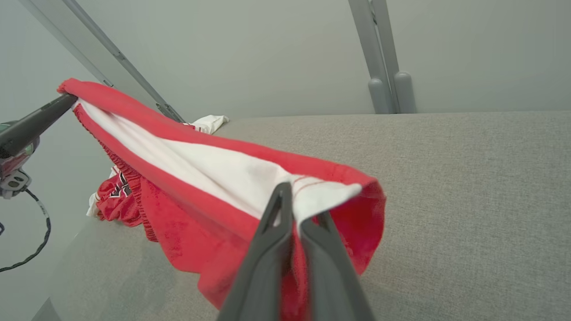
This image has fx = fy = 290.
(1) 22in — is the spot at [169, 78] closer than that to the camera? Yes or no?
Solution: no
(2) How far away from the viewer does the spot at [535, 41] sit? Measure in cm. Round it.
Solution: 52cm
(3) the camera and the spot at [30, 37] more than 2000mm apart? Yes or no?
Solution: no
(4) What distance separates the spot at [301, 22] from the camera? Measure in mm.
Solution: 708mm
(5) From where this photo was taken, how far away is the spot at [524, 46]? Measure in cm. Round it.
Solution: 54cm
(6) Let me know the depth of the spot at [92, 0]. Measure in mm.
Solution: 967mm
